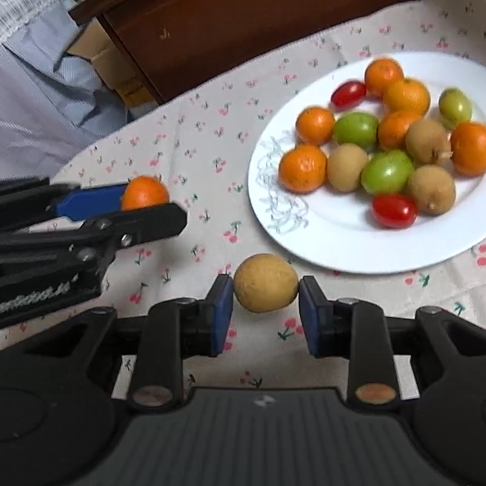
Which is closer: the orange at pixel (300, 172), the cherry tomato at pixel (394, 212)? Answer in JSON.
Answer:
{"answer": "cherry tomato"}
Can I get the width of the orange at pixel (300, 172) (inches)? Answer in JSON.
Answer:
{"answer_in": 1.2}
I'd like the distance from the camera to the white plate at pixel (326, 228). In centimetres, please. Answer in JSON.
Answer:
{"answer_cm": 22.5}
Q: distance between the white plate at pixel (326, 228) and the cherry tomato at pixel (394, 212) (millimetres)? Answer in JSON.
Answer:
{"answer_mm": 44}
